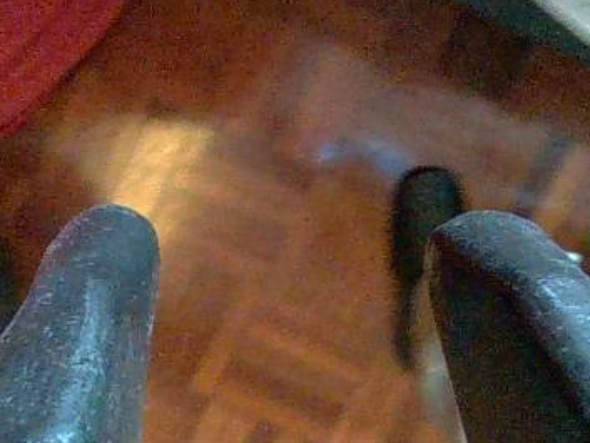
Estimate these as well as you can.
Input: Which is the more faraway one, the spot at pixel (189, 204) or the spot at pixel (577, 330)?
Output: the spot at pixel (189, 204)
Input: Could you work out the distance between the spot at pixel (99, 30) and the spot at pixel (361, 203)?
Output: 295 mm
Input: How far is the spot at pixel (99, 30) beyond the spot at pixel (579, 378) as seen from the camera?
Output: 531 mm
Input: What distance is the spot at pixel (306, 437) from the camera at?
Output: 703 mm
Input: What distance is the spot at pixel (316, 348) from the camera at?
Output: 689 mm
